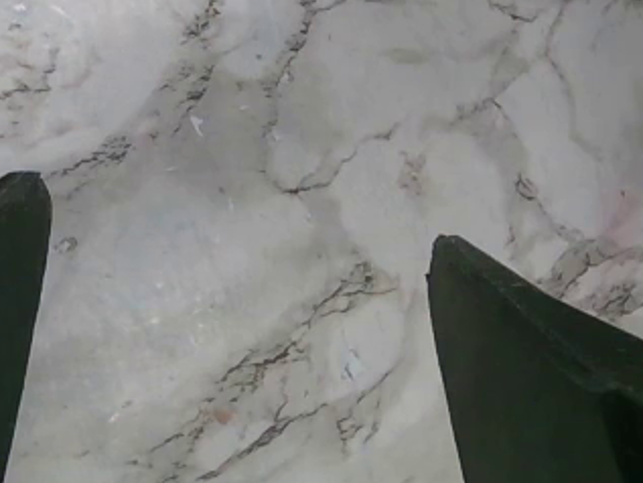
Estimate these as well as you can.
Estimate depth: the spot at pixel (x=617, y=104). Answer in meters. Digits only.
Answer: 0.358
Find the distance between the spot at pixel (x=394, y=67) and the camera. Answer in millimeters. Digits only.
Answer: 274
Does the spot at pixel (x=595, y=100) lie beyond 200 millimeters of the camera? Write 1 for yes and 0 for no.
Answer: 1
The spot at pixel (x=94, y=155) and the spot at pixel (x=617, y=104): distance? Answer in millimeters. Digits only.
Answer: 248
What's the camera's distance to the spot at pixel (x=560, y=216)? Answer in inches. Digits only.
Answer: 13.1
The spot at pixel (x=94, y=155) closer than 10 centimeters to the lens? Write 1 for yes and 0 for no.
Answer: 0
